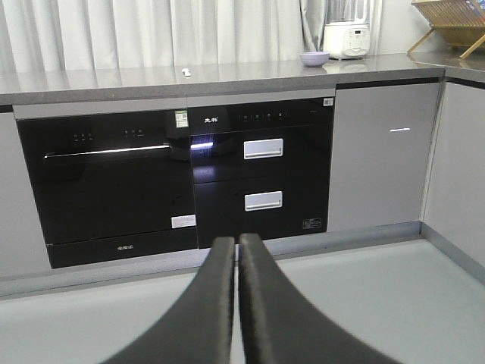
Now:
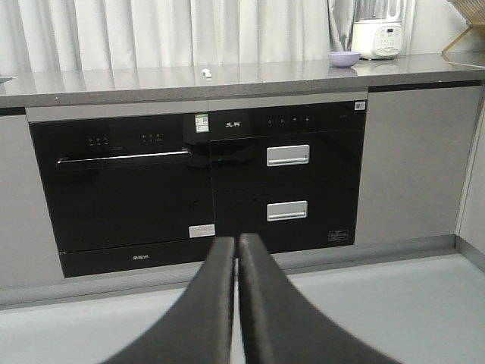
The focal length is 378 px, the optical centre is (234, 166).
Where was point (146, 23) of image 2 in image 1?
[128, 25]
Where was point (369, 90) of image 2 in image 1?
[336, 87]
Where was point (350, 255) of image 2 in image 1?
[324, 242]
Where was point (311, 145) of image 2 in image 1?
[284, 138]
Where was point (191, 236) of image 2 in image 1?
[173, 226]
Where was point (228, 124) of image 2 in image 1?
[206, 120]
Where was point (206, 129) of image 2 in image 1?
[186, 124]
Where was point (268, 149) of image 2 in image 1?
[245, 142]
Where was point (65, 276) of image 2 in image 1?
[53, 267]
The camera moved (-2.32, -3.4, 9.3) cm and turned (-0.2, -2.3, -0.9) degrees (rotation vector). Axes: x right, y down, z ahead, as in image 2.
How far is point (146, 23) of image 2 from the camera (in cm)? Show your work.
Same point in image 1: (128, 25)
Lens distortion: small
Corrected for the turn = (128, 25) rotated by (0.2, 2.3, 0.9) degrees = (146, 23)
Shift in x = 146 − 146 = 0 px, too small to triangulate
Estimated depth ≈ 176.8 cm
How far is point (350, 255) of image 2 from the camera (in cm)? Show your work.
Same point in image 1: (324, 242)
Lens distortion: small
Corrected for the turn = (324, 242) rotated by (0.2, 2.3, 0.9) degrees = (339, 243)
Shift in y = 243 − 255 = -12 px
Pixels from centre = 243 − 166 = 77 px
Depth = (focal length × move down − pixels from centre × move ahead) / shift = (378 × (-3.4) − 77 × 9.3) / (-12) = (-1285.2 − 716.1) / (-12) = -2001.3 / (-12) = 166.8 cm
